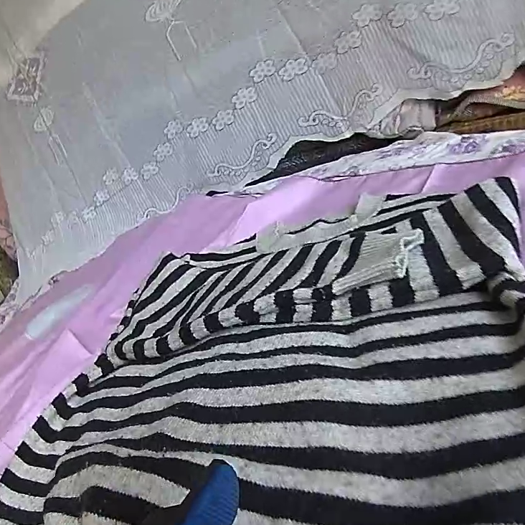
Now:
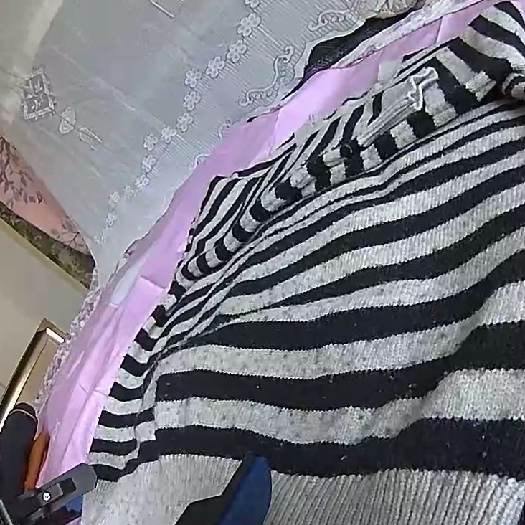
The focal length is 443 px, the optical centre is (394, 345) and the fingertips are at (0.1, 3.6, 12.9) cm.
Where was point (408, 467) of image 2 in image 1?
out of view
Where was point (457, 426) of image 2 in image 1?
out of view
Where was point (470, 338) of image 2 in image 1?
out of view
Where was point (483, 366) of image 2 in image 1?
out of view
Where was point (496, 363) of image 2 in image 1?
out of view
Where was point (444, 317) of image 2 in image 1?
out of view
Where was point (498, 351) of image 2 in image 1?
out of view
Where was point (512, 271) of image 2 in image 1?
[488, 511]
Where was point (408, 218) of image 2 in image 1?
[379, 406]
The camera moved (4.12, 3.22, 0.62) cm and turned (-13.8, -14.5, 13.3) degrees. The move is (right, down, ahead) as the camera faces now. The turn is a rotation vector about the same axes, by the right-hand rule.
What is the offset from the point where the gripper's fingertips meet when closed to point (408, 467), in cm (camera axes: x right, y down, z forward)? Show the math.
Match in image 1: out of view, so can't triangulate
Estimated depth ≈ 12.0 cm
Right of the camera = (x - centre x) × depth / focal length = (408 - 394) × 12.0 / 443 = 0.4 cm
Down from the camera = (y - centre y) × depth / focal length = (467 - 345) × 12.0 / 443 = 3.3 cm
Offset = (right, down, depth) - fingertips = (0.4, 3.3, 12.0) - (0.1, 3.6, 12.9) = (0.3, -0.3, -0.9) cm
Would the fingertips close on that exact spot? yes
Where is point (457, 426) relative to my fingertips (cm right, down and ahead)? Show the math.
Match in image 1: out of view, so can't triangulate
Estimated depth ≈ 11.2 cm
Right of the camera = (x - centre x) × depth / focal length = (457 - 394) × 11.2 / 443 = 1.6 cm
Down from the camera = (y - centre y) × depth / focal length = (426 - 345) × 11.2 / 443 = 2.0 cm
Offset = (right, down, depth) - fingertips = (1.6, 2.0, 11.2) - (0.1, 3.6, 12.9) = (1.5, -1.6, -1.7) cm
Would the fingertips close on that exact spot? no
